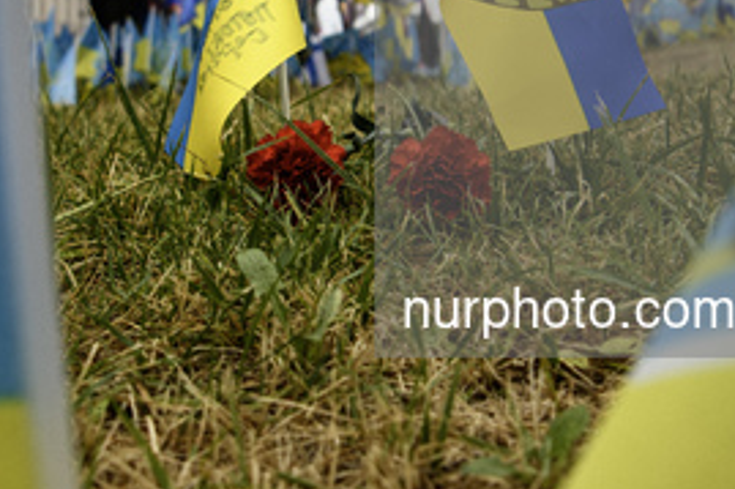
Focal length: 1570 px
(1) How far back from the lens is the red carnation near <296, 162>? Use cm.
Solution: 100.8 cm.
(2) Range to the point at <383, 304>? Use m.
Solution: 0.849 m.
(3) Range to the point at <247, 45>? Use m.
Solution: 1.029 m.
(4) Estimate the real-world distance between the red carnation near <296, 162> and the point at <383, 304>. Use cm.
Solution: 18.2 cm.
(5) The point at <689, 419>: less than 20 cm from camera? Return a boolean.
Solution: False
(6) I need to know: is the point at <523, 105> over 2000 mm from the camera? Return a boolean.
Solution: False
